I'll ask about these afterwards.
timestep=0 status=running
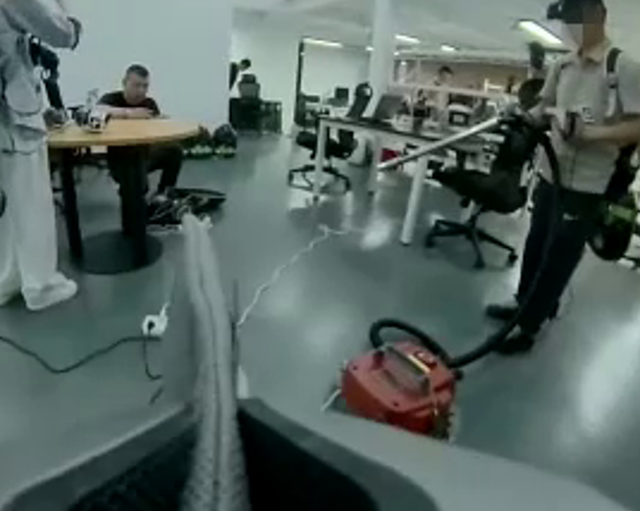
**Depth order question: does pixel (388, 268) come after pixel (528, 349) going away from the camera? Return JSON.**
{"estimate": true}

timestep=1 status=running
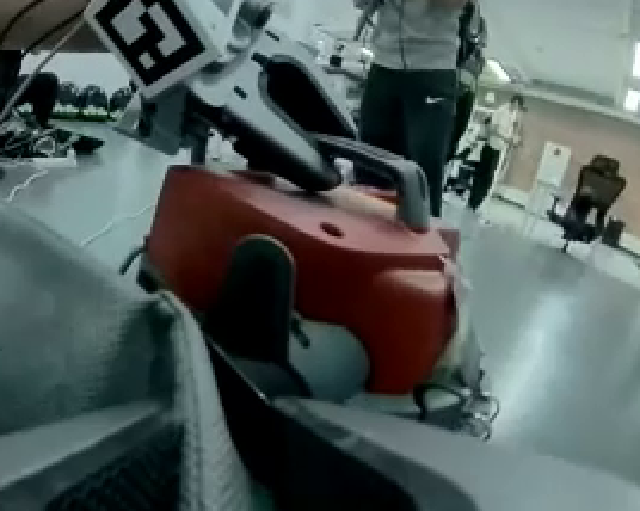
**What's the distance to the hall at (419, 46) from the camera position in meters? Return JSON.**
{"estimate_m": 1.2}

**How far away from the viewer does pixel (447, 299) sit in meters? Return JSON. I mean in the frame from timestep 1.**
{"estimate_m": 0.2}

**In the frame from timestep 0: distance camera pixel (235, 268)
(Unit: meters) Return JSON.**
{"estimate_m": 2.0}

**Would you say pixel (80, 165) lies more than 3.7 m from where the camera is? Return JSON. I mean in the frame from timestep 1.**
{"estimate": false}

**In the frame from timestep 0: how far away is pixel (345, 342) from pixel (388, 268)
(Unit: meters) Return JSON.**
{"estimate_m": 0.8}

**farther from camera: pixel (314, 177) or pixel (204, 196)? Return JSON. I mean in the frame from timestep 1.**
{"estimate": "pixel (314, 177)"}

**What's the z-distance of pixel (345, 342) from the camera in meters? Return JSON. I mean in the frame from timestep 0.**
{"estimate_m": 1.6}

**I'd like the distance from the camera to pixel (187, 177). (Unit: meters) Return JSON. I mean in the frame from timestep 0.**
{"estimate_m": 3.5}

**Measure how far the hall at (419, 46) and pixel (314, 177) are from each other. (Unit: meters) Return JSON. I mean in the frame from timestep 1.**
{"estimate_m": 1.3}

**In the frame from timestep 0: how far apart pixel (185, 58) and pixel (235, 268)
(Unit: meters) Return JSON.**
{"estimate_m": 3.2}

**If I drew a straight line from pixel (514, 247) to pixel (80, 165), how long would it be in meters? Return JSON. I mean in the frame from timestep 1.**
{"estimate_m": 2.8}

